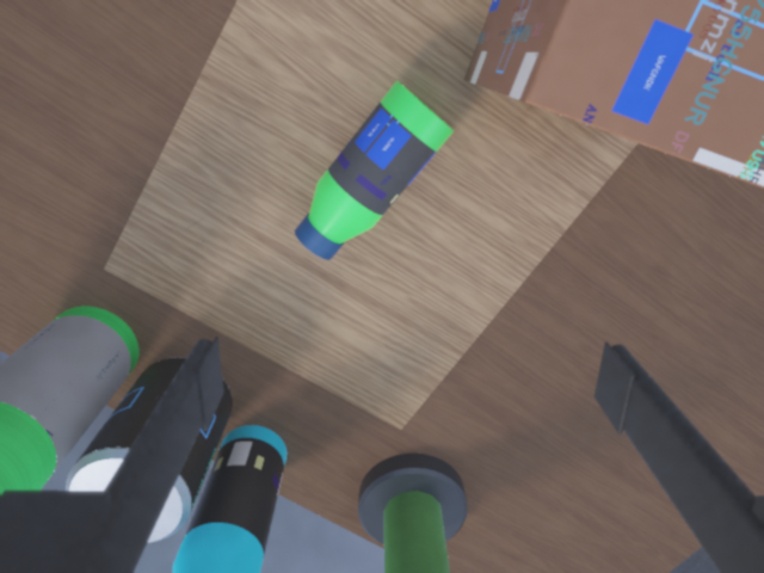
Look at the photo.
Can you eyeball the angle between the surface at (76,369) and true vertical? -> Around 0°.
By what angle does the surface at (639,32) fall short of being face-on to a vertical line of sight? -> Around 0°.
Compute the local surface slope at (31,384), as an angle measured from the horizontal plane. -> Around 90°.
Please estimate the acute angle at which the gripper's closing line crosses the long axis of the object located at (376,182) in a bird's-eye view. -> Around 52°.
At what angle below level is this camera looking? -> Around 67°.
